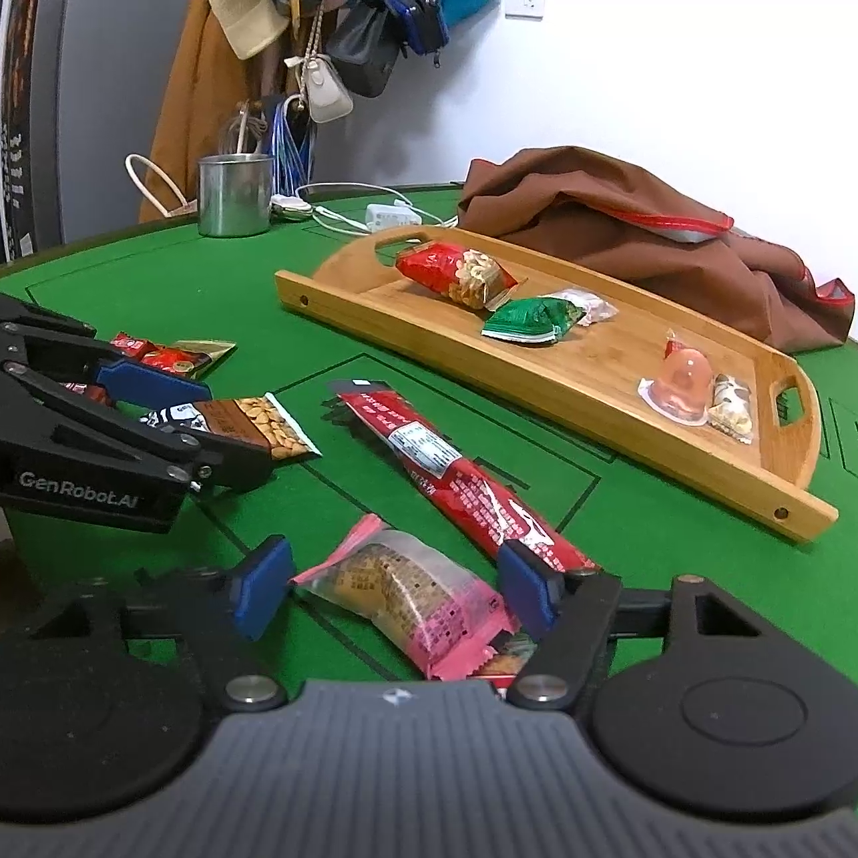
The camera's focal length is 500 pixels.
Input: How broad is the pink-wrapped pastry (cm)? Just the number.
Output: 3.1
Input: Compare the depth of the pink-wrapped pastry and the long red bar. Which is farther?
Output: long red bar
